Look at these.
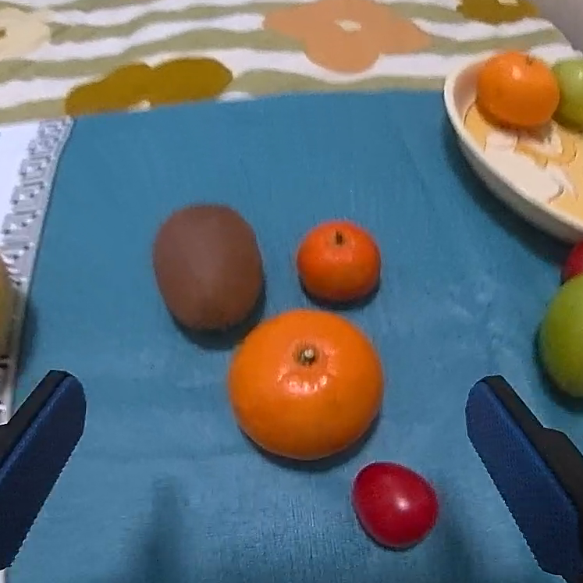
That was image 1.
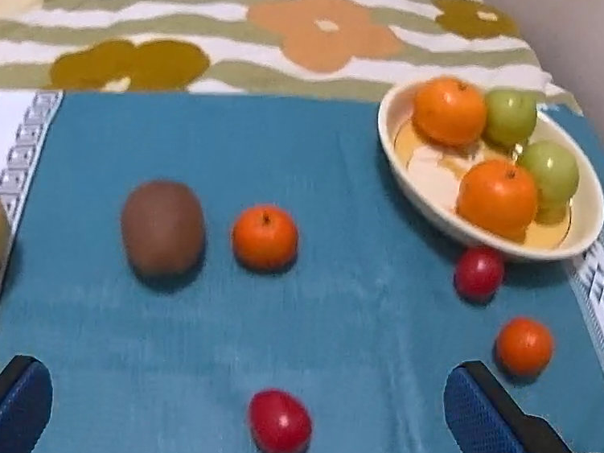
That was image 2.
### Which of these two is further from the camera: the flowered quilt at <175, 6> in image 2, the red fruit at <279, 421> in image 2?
The flowered quilt

